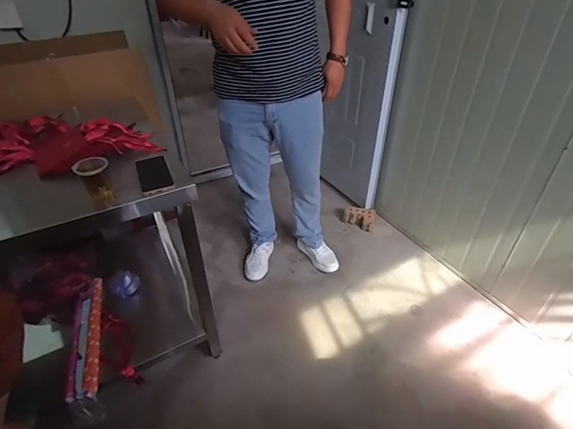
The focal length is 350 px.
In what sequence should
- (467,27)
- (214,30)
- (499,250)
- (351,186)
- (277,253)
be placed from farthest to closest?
1. (351,186)
2. (277,253)
3. (499,250)
4. (467,27)
5. (214,30)

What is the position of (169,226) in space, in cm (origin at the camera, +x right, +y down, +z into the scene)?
(-58.8, 5.8, 177.3)

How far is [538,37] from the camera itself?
3.756 feet

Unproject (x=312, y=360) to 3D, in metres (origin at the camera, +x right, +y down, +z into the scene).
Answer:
(0.101, 0.573, 1.377)

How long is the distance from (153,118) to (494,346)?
1784 mm

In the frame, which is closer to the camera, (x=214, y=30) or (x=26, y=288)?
(x=214, y=30)

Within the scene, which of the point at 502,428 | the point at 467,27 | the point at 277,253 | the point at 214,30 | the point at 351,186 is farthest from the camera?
the point at 351,186

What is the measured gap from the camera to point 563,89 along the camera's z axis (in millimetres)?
1131

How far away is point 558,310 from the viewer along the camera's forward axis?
1358mm

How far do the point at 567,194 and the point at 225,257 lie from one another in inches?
57.19

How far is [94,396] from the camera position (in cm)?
108.1

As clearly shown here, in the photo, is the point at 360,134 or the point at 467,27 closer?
the point at 467,27

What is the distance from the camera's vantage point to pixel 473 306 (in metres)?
1.61

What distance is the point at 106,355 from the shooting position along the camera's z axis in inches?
46.73

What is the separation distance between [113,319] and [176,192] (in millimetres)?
742

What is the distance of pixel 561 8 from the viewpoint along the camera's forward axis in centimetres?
107.7

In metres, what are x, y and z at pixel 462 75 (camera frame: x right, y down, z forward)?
(0.724, -0.571, 1.440)

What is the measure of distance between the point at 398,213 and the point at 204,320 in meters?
1.23

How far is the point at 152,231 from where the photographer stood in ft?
6.11

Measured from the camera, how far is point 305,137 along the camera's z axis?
1.40 meters

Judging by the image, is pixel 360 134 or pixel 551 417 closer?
pixel 551 417

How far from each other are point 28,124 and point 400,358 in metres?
1.54

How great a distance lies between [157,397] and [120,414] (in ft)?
0.40
